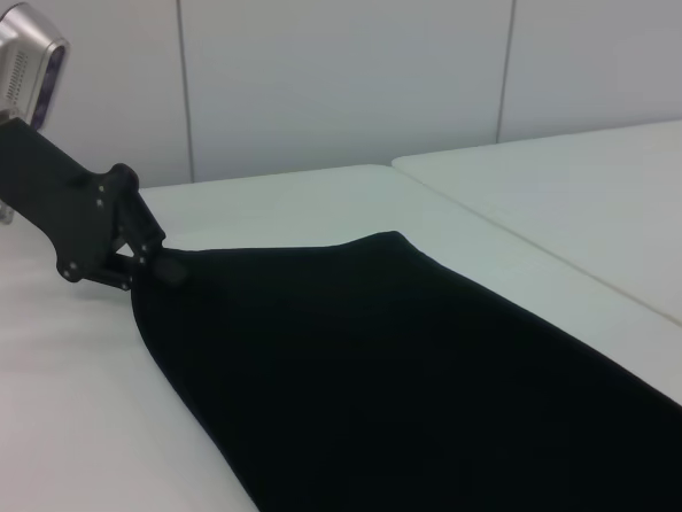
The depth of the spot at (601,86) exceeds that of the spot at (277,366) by 0.509 metres.
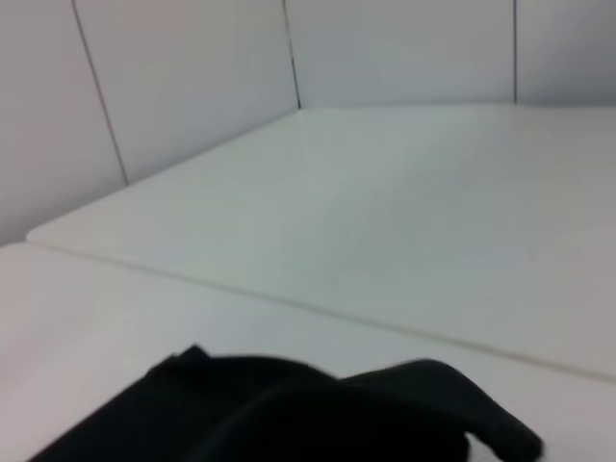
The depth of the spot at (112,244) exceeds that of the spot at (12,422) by 0.256 metres.
